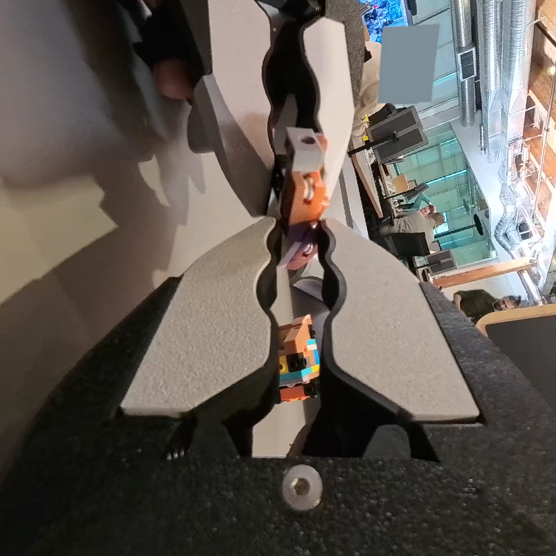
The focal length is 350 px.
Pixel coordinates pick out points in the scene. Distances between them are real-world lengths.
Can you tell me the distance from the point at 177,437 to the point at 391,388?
40mm

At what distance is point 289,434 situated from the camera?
24.5 cm

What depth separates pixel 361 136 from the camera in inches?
101.97

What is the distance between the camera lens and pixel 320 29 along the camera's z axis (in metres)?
0.147

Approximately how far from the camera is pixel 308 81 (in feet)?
0.485

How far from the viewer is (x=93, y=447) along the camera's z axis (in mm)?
63

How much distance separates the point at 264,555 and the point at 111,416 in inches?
1.40

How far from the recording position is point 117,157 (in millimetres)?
166

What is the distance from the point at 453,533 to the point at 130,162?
0.180 m

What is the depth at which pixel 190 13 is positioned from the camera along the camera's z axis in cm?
11.8

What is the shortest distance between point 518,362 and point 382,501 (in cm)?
57.9

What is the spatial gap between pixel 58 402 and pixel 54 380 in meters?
0.060

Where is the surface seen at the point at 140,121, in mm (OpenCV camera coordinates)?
(-73, -86, 185)

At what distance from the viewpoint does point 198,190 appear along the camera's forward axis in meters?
0.219

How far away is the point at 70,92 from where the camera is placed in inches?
5.89

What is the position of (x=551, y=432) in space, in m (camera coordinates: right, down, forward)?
(0.048, 0.026, 0.061)

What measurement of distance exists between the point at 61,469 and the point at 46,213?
0.100 meters

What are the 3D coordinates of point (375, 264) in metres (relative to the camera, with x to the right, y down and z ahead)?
(0.029, -0.005, 0.100)
